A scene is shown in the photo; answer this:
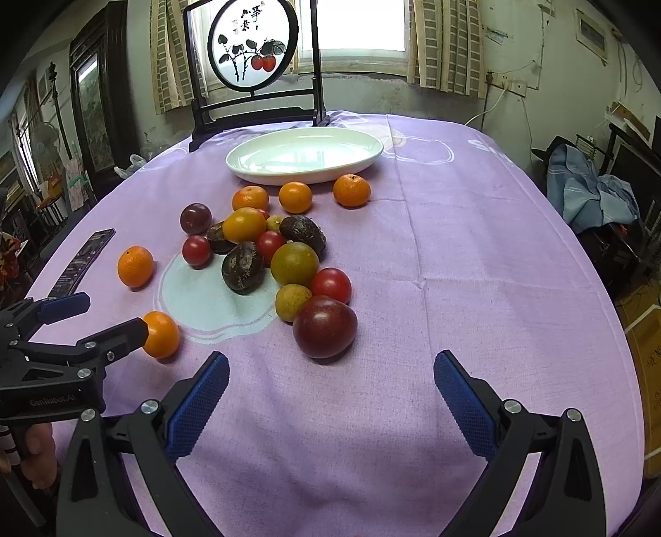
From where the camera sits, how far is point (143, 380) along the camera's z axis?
15.0 cm

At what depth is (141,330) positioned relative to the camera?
0.122 metres

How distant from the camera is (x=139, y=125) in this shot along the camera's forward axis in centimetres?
107.7

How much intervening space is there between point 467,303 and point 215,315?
207 millimetres

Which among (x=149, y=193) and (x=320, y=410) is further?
(x=149, y=193)

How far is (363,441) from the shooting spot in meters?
0.127

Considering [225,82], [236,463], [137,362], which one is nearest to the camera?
[236,463]

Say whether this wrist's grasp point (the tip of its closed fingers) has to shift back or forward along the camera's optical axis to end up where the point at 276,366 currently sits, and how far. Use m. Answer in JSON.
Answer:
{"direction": "forward", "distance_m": 0.034}

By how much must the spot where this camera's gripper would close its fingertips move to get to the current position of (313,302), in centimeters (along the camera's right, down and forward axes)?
(-1.2, -2.3, 2.8)

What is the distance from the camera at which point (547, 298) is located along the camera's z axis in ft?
0.595

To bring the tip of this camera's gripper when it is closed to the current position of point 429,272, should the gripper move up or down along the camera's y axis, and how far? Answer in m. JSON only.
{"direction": "up", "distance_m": 0.044}

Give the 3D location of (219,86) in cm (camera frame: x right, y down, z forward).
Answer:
(-58.6, -101.4, 93.5)

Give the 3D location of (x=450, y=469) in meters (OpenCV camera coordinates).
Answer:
(0.070, 0.111, 0.108)

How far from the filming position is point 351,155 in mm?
395

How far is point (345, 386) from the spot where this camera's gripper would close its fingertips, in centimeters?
3.9

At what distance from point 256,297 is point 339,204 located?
0.156 metres

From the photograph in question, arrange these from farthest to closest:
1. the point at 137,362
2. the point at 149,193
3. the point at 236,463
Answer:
the point at 149,193
the point at 137,362
the point at 236,463

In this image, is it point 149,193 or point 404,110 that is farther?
point 404,110

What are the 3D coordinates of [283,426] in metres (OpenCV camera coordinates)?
(-0.030, 0.088, 0.135)

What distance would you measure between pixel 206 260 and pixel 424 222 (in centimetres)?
23.4

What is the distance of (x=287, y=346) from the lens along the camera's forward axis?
174mm

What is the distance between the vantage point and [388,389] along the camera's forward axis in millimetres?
149

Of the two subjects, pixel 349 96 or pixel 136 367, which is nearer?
pixel 136 367

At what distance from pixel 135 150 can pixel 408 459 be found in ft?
6.357

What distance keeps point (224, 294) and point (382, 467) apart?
7.15 inches

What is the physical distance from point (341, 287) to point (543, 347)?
6.91 inches

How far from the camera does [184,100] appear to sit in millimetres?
886
